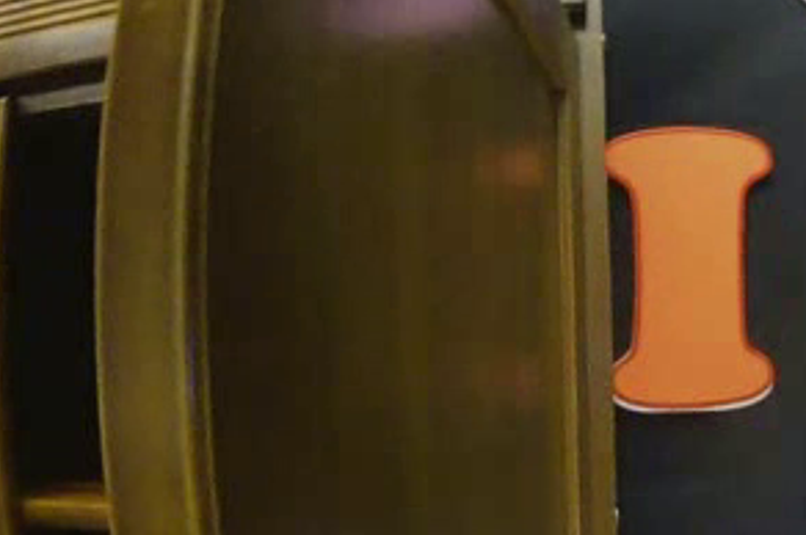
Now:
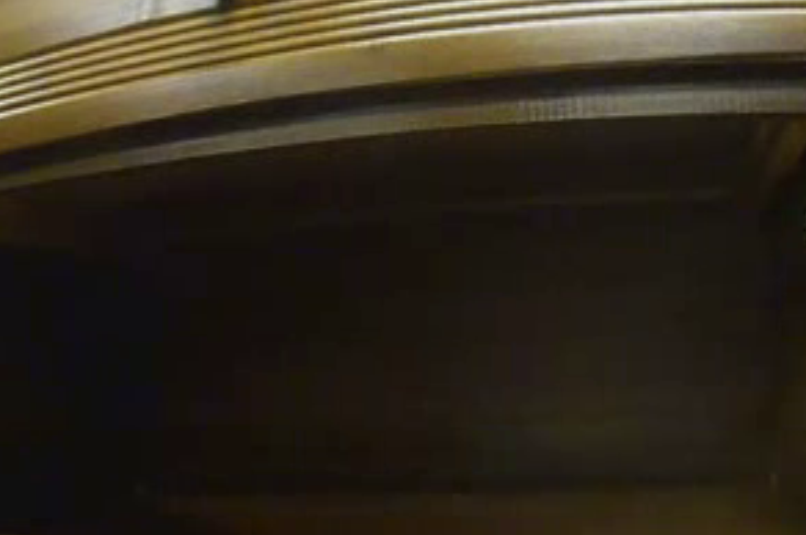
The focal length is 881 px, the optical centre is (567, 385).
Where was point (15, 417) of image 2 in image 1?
out of view
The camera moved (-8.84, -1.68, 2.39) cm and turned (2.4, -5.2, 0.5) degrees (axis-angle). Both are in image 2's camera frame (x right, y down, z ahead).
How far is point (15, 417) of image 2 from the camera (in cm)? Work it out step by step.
In image 1: out of view, so can't triangulate
Depth by eye ≈ 61.4 cm
